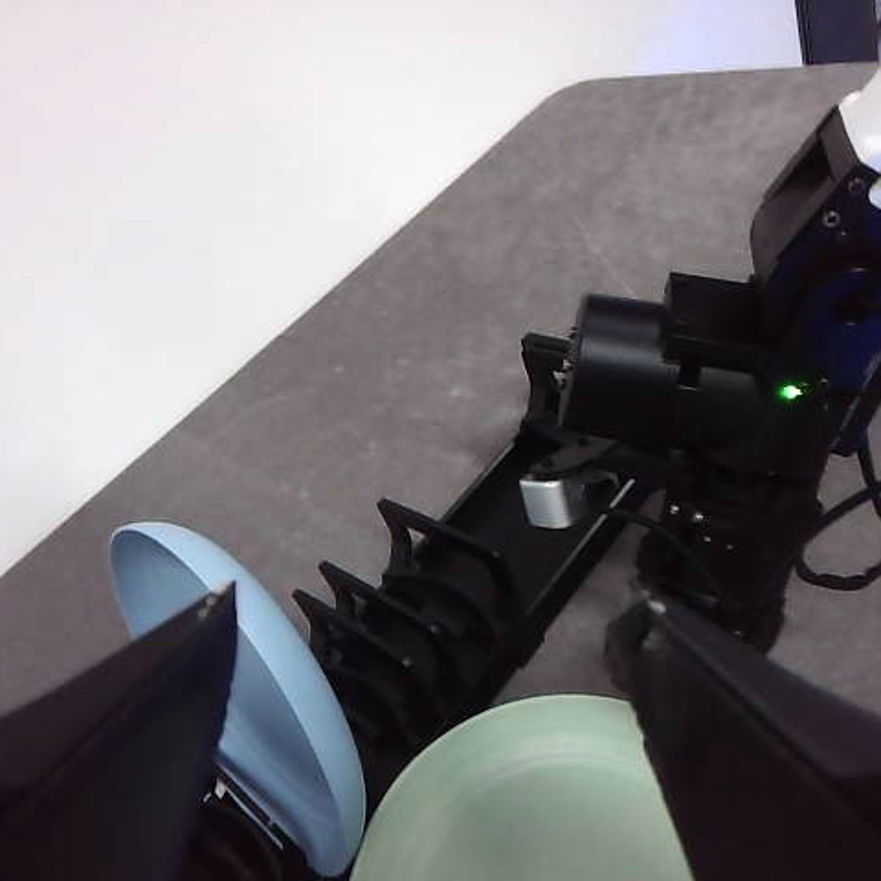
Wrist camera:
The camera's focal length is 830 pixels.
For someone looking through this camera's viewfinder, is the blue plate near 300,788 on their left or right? left
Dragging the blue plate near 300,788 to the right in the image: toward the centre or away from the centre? toward the centre
